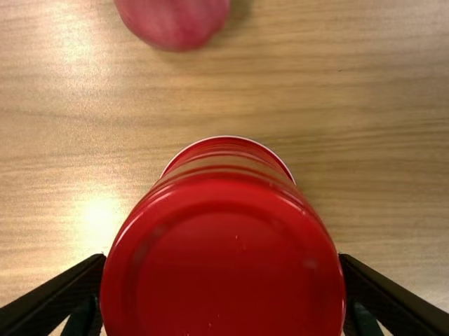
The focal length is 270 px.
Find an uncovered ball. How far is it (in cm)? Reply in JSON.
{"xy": [172, 21], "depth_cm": 13.7}
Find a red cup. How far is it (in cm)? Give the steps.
Pixel: (224, 260)
Edges: (116, 236), (329, 236)
Span in the image = 329 − 116 = 213 px
Actual span ≈ 5.6 cm
Depth = focal length × actual span / span in the image = 270 × 5.6 / 213 = 7.1 cm
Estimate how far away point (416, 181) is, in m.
0.18
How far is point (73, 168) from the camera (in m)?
0.18
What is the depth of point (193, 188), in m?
0.07
